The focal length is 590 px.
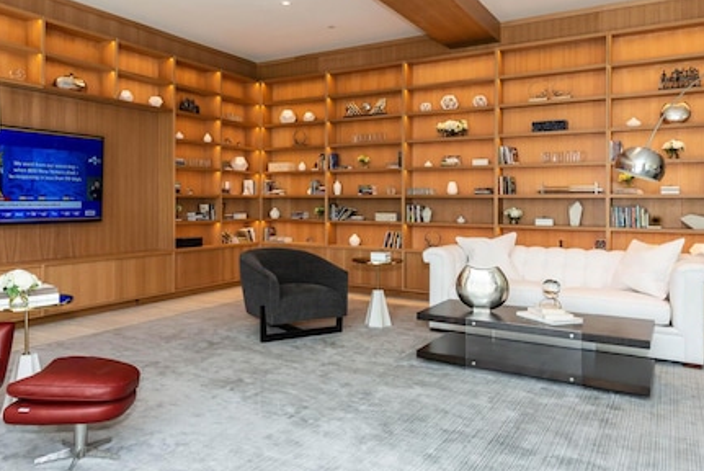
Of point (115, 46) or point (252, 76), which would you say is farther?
point (252, 76)

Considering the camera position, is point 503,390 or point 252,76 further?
point 252,76

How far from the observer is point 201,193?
7.87 m

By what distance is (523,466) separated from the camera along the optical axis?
9.41 feet

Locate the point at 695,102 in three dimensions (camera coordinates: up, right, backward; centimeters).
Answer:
(137, 347, -637)

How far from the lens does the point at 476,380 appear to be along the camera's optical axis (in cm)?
417

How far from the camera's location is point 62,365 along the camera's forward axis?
2768mm

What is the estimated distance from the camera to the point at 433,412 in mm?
3523

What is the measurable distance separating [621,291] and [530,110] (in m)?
2.79

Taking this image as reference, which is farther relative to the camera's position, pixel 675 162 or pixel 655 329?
pixel 675 162

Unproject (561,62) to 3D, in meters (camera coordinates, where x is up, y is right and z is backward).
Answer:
(1.98, 2.37, -6.96)

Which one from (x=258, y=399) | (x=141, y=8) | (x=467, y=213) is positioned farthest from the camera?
(x=467, y=213)

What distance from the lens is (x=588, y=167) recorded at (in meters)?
6.89

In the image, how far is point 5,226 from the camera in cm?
560

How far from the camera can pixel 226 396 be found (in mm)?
3688

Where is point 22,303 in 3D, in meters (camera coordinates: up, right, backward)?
(-0.38, -1.85, -3.19)

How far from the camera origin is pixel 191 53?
758cm

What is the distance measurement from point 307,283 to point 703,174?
418cm

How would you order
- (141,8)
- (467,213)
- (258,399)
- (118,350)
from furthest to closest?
(467,213) → (141,8) → (118,350) → (258,399)

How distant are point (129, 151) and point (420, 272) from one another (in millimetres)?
3863

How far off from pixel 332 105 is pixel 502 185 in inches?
104

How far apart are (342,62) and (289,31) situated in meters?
1.14

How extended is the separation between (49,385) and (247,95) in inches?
268
